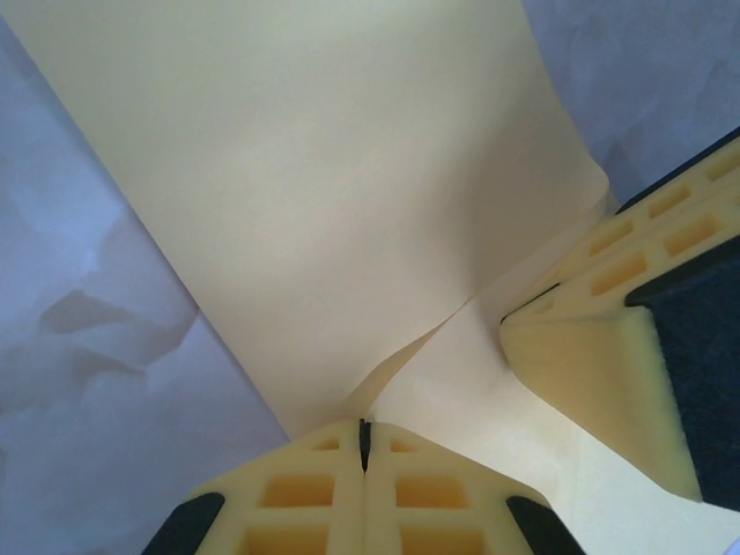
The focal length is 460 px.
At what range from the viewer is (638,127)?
0.387 ft

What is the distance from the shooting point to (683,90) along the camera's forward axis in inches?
4.80

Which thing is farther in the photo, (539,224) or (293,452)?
(539,224)

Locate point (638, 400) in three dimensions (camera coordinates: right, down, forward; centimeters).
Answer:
(4.2, 1.8, 6.8)

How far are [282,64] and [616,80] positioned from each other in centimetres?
8.6

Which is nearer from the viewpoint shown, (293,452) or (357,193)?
(293,452)

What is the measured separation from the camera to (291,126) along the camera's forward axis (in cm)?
9.6

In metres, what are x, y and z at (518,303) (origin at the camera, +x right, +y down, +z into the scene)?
(0.037, 0.005, 0.107)

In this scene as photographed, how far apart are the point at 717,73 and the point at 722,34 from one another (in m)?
0.01

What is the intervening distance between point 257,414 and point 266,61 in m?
0.07

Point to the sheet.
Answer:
(324, 174)

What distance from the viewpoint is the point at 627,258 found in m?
0.08

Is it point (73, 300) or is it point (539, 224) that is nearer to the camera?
point (73, 300)

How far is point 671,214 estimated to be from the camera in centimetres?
8.2

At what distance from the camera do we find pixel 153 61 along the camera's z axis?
90 mm

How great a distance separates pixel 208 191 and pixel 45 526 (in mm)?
69

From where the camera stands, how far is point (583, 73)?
114mm

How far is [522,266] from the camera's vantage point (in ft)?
0.35
